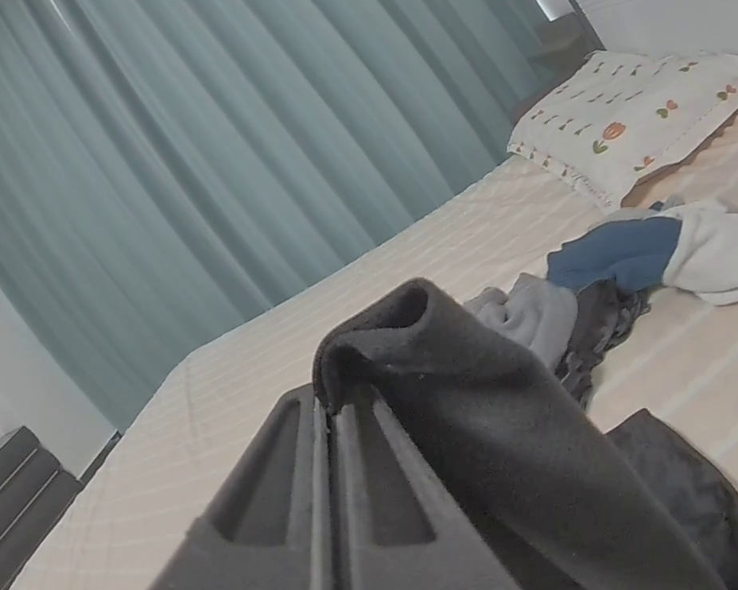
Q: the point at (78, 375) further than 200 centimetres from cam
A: yes
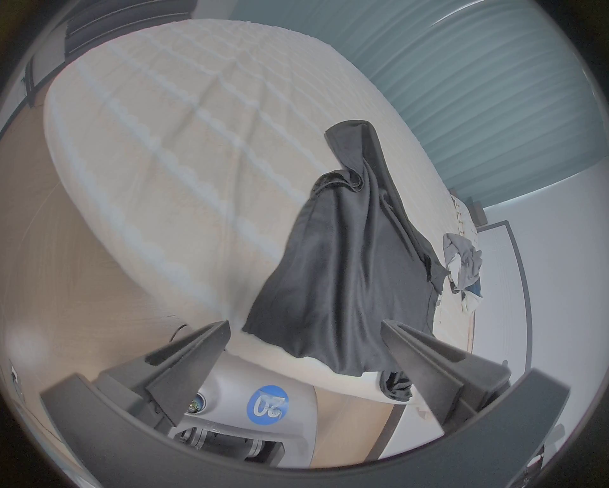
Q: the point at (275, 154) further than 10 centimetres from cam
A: yes
